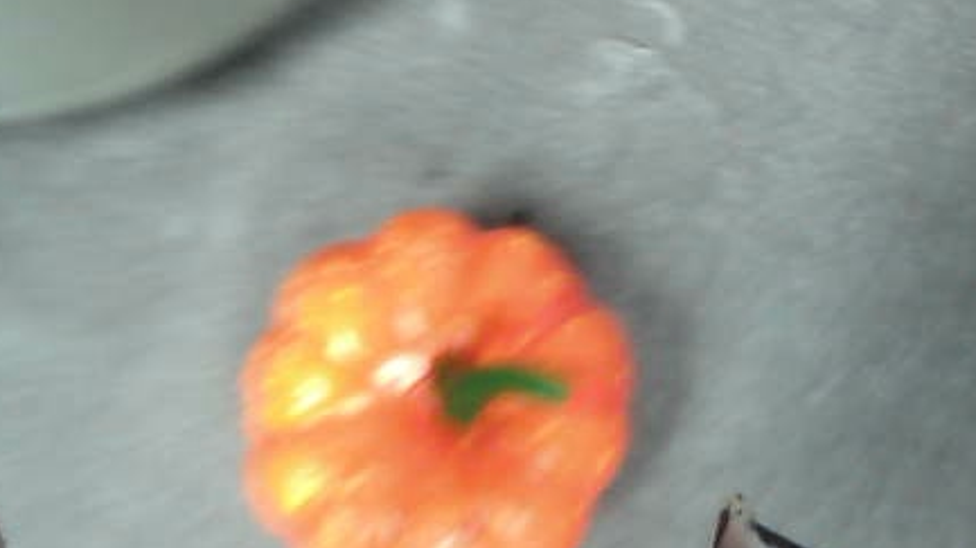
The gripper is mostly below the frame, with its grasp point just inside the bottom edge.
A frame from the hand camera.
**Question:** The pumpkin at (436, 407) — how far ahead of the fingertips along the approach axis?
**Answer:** 0.06 meters from the fingertips.

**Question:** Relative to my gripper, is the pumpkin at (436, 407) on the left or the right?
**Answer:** Looks like right.

